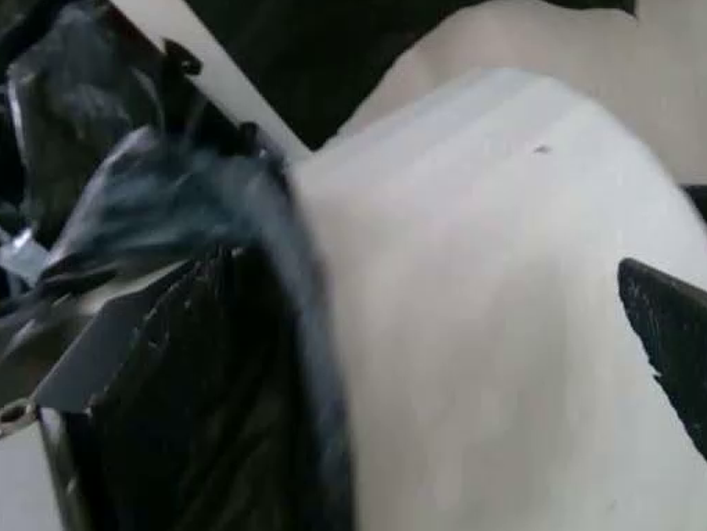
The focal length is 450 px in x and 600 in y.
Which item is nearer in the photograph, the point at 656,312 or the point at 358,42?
the point at 656,312

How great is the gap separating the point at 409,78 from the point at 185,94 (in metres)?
0.43

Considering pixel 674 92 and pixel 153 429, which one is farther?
pixel 674 92

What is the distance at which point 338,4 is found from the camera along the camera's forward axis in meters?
0.37

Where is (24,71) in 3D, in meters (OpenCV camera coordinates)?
(-0.493, -0.218, 0.673)

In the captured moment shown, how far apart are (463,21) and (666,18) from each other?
16.6cm

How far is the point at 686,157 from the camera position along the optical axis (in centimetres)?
43.2

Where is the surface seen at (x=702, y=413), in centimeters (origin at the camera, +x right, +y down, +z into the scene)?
(7.2, 2.3, 9.0)

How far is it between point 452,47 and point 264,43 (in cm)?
20.4

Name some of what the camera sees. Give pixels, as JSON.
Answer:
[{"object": "garbage bag", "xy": [204, 391]}, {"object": "round white plastic trash bin", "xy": [509, 337]}]

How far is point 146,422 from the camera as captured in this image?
0.08m

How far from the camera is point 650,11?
33.6cm

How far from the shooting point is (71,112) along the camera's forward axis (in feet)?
2.18

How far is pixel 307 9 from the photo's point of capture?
1.168 feet

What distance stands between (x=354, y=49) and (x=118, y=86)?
1.556 ft

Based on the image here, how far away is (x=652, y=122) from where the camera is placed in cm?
41.7

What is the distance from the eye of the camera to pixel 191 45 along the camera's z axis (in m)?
0.68

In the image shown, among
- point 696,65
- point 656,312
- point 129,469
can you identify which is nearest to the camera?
point 129,469
